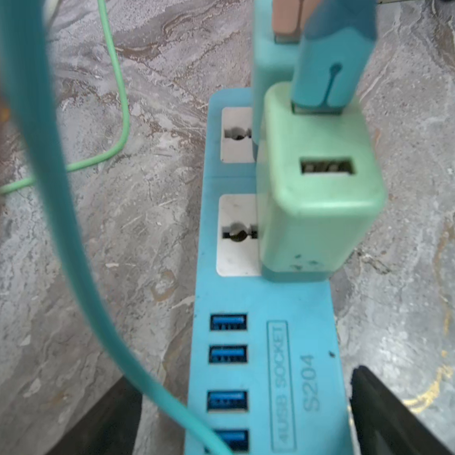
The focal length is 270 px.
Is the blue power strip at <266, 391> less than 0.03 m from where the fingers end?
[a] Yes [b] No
a

